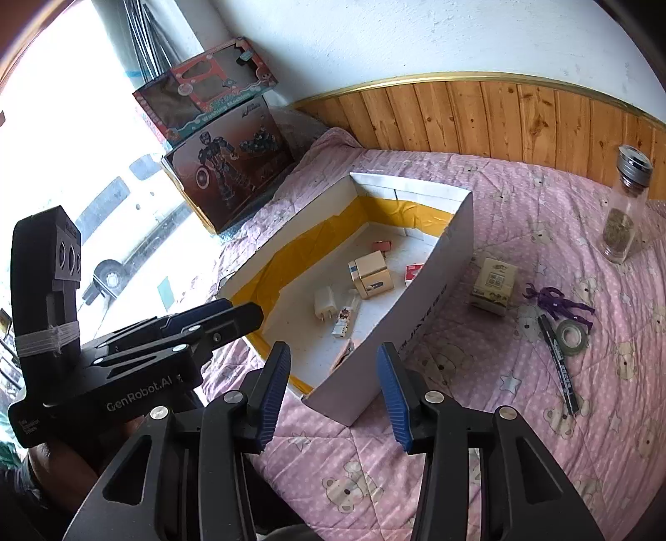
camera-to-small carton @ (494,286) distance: 11.0 inches
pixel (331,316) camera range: 14.9 inches
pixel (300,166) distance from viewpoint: 30.5 inches
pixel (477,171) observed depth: 19.3 inches
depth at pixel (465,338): 11.0 inches
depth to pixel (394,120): 24.4 inches
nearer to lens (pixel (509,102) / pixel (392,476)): Pixel (392,476)
